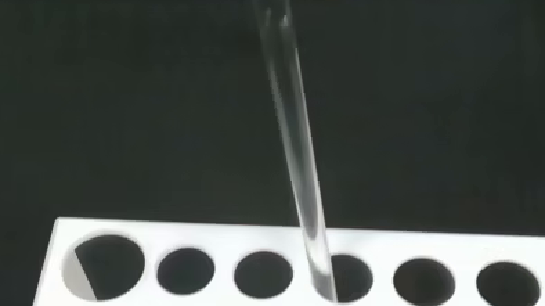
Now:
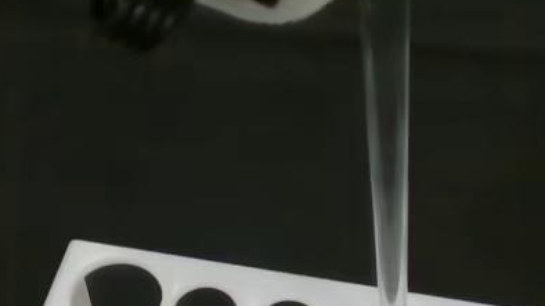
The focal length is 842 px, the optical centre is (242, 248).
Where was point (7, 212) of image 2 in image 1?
out of view
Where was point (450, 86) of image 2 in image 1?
[402, 13]
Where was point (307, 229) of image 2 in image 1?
[278, 171]
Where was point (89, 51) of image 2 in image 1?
[50, 20]
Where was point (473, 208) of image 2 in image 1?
[433, 132]
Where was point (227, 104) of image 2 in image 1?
[189, 57]
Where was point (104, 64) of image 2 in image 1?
[66, 30]
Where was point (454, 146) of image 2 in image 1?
[410, 72]
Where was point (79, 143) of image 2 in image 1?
[52, 113]
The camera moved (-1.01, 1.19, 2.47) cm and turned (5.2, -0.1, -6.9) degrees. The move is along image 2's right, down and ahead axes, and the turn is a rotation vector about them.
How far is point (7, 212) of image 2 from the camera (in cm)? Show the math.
Match in image 1: out of view, so can't triangulate
Depth ≈ 41.9 cm
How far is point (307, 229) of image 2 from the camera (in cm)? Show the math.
Match in image 1: (278, 171)
Lens distortion: small
Corrected for the turn = (278, 171) rotated by (-5.2, 0.1, 6.9) degrees = (284, 252)
Disparity in x = 284 - 307 = -23 px
Pixels from centre = 284 - 242 = 42 px
Depth = (focal length · move right - pixels from centre · move ahead) / disparity = (842 · (-1.01) - 42 · 2.47) / (-23) = (-850.42 - 103.74) / (-23) = -954.16 / (-23) = 41.5 cm
